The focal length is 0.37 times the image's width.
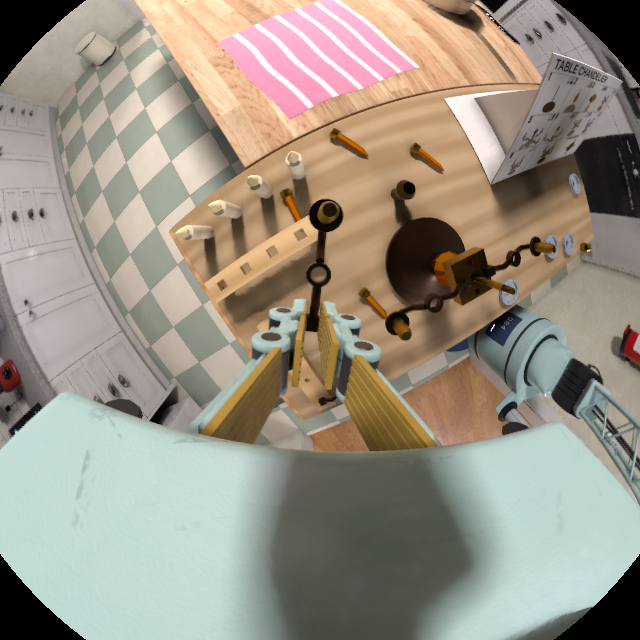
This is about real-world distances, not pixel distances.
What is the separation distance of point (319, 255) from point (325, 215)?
0.05 m

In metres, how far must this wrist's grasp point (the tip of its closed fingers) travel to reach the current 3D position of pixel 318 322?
0.01

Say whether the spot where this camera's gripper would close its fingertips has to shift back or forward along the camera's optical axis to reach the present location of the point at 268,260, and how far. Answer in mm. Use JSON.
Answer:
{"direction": "forward", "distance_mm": 119}

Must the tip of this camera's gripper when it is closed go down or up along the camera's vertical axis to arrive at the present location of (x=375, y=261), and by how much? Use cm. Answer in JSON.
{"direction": "up", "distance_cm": 10.2}

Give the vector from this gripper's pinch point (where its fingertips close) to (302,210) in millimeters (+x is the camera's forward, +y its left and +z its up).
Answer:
(155, 22, 180)

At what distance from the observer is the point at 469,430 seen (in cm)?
180.3

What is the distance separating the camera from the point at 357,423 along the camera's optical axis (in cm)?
10.8

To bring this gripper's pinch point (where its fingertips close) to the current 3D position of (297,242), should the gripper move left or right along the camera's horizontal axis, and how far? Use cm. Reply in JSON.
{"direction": "left", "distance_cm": 2.5}

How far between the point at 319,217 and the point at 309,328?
0.320 ft

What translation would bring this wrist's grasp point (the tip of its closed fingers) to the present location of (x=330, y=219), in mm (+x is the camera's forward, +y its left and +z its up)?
(-46, -13, 73)

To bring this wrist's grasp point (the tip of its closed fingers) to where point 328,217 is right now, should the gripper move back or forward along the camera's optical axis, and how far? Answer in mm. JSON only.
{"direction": "back", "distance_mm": 49}

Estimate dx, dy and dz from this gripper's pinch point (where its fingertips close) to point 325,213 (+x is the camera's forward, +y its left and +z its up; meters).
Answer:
(-0.050, -0.009, 0.076)

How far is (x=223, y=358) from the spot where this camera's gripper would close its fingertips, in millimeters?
1453

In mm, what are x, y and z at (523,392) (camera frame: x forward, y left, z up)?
(590, -707, -252)

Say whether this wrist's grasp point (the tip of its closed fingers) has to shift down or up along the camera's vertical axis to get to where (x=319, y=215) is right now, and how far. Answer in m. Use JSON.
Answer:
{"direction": "up", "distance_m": 0.079}

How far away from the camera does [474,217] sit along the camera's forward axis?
1.159 ft

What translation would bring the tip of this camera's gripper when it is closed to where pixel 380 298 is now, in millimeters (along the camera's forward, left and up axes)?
(207, -111, 42)

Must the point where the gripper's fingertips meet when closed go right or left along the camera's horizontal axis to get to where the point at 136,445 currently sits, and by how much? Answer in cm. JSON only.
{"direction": "left", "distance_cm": 2.0}

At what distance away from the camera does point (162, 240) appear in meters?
1.21
